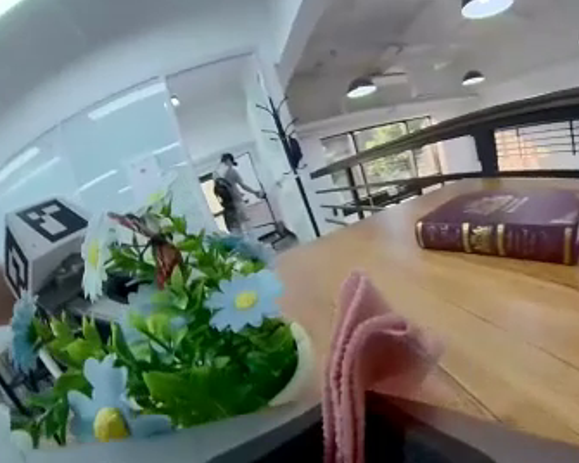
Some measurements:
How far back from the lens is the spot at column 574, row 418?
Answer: 6 cm
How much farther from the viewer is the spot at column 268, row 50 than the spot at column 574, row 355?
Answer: 227 cm
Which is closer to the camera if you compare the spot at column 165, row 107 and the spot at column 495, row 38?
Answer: The spot at column 165, row 107
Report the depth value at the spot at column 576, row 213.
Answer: 18 cm
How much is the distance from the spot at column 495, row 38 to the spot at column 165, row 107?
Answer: 573 cm
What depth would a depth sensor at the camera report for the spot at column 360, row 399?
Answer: 8 cm
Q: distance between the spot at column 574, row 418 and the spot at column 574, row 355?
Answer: 5 cm
